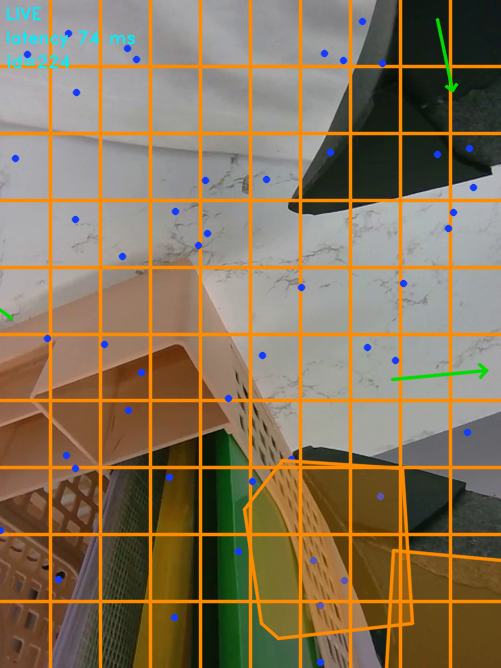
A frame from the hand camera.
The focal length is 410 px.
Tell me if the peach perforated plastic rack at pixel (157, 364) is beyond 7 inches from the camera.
yes
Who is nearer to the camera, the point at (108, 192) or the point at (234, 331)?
Pretty sure it's the point at (108, 192).
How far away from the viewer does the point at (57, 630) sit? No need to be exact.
About 15 inches.
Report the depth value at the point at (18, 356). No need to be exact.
Depth: 9 inches.
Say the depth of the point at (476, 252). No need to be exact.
11 inches.
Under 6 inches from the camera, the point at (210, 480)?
no
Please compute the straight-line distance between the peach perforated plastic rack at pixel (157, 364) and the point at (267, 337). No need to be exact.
That's roughly 3 inches.
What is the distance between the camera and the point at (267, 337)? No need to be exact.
12 inches, roughly.
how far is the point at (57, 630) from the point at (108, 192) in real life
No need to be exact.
Close to 16 inches.
